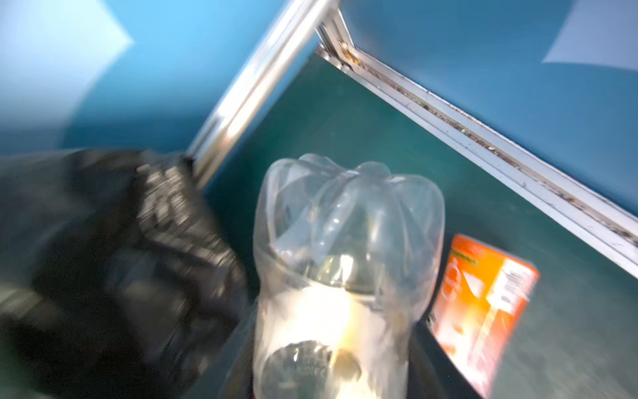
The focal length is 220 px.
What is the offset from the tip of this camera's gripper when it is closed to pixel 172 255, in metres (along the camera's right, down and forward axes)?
(-0.112, 0.000, 0.077)

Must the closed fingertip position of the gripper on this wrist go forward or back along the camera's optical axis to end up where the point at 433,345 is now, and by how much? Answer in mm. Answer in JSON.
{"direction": "back", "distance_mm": 27}

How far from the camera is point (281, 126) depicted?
34.1cm

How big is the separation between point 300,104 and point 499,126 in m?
0.242

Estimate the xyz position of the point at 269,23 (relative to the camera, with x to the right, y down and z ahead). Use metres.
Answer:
(-0.066, -0.198, 0.293)

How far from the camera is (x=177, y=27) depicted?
23.4cm

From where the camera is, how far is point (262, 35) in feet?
0.971

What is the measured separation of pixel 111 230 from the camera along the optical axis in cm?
15.6

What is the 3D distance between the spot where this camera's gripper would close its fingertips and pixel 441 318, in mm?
141

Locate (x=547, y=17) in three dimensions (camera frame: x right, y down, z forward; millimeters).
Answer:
(139, -95, 136)

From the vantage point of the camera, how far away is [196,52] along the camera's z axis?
25.9cm

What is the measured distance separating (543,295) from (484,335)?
8.1 centimetres

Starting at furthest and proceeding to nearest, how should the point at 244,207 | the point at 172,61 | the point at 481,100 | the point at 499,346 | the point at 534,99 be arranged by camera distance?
the point at 244,207
the point at 172,61
the point at 481,100
the point at 534,99
the point at 499,346

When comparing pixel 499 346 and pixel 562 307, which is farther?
pixel 562 307

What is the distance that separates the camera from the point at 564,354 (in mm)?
182

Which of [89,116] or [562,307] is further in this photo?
[89,116]

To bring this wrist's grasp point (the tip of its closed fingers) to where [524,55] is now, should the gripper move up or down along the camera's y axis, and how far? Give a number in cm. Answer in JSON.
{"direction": "up", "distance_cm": 13.7}

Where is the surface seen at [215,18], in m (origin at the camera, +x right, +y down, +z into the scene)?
(-0.118, -0.175, 0.252)

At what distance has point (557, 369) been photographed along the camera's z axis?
0.599 feet

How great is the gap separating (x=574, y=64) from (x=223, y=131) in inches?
12.48

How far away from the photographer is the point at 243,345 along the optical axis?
7.4 cm

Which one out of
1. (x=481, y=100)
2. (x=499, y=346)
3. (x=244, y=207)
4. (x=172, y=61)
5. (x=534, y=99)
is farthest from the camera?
(x=244, y=207)

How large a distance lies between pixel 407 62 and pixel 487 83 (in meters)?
0.096

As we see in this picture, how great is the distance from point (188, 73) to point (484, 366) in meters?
0.382

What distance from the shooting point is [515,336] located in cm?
19.6

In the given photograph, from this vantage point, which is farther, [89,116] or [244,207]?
[244,207]

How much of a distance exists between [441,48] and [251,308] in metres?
0.256
